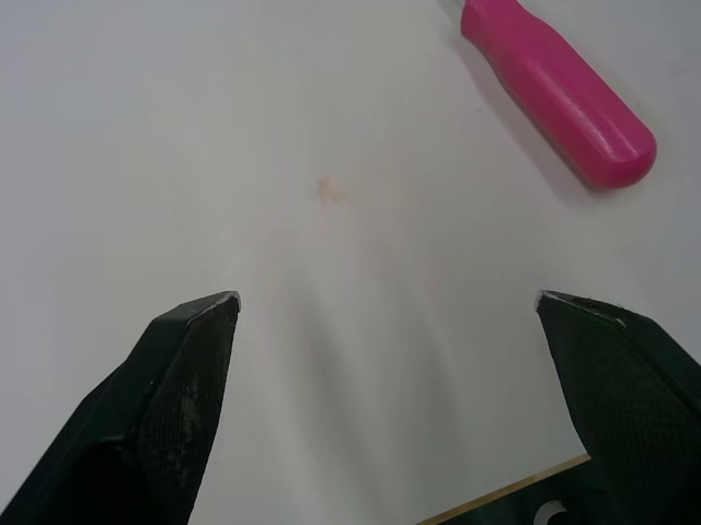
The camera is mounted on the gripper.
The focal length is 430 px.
camera range to the point at (586, 341) (millimetres) = 80
camera range to the point at (622, 206) (millimetres) = 155
camera range to the point at (223, 240) (millimetres) = 167
camera range to the point at (382, 284) (millimetres) = 158
